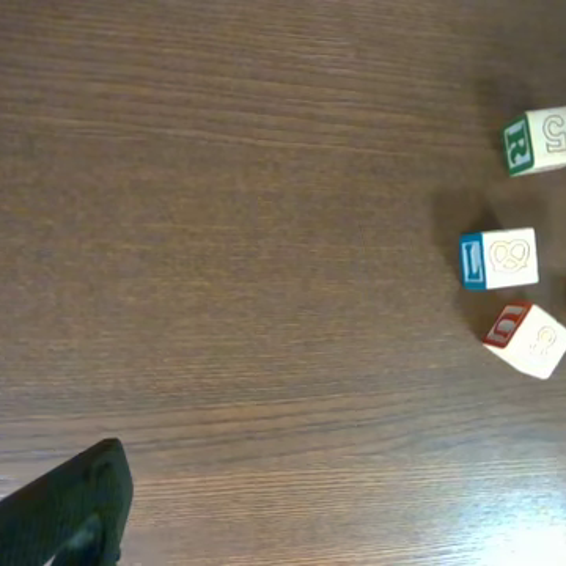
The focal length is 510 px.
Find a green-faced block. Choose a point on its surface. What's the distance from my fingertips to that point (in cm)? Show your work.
Where the fingertips would meet: pixel (351, 464), depth ≈ 9.5 cm
Green-faced block: pixel (518, 131), depth ≈ 28.3 cm
Forward = object depth - fingertip depth = 28.3 - 9.5 = 18.8 cm
Right of the fingertips ≈ 9.0 cm
Down from the fingertips ≈ -11.9 cm
Total distance = sqrt(forward^2 + right^2 + down^2) = sqrt(18.8^2 + 9.0^2 + (-11.9)^2) = 24.0 cm
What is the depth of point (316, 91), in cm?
28.0
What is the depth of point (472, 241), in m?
0.28
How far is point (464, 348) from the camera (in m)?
0.30
